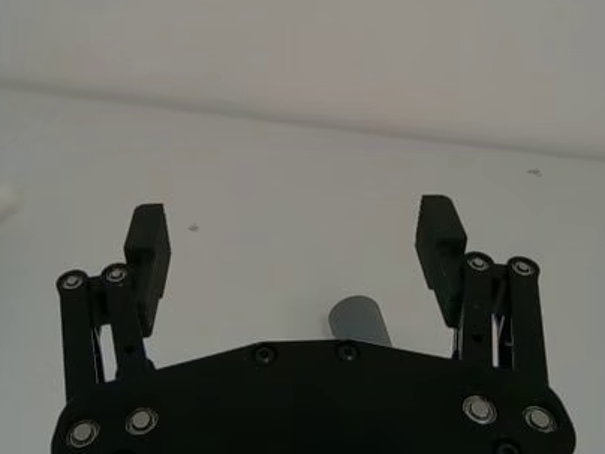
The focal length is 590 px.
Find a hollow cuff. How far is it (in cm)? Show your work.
Pixel: (357, 318)
Edge pixels: (328, 320), (384, 320)
Span in pixels = 384 - 328 = 56 px
Real span ~ 2.9 cm
Depth = focal length * real span / span in pixels = 590 * 2.9 / 56 = 30.6 cm
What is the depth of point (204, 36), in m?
0.476
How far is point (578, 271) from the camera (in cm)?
35.9
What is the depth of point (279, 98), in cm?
49.3
